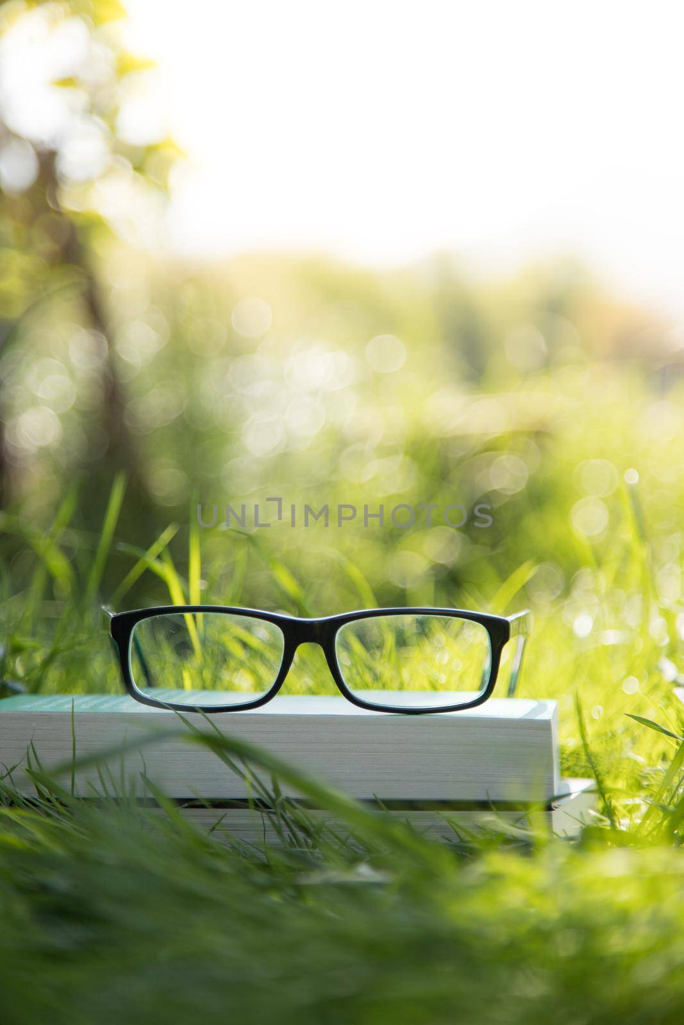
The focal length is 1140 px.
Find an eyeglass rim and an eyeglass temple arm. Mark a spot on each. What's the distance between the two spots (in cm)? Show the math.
Eyeglass rim: pixel (324, 639), depth ~ 38.1 cm
Eyeglass temple arm: pixel (522, 635), depth ~ 39.4 cm
Difference across the image ~ 6.8 cm
Depth difference = 39.4 - 38.1 = 1.3 cm
Total distance = sqrt(difference across the image**2 + depth difference**2) = sqrt(6.8**2 + 1.3**2) = 6.9 cm
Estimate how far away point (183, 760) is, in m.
0.338
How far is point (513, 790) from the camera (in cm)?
32.4
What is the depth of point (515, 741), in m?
0.325
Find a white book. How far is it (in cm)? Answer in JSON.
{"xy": [420, 816], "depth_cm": 32.8}
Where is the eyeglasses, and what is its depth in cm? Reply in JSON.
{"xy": [347, 642], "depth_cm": 41.6}
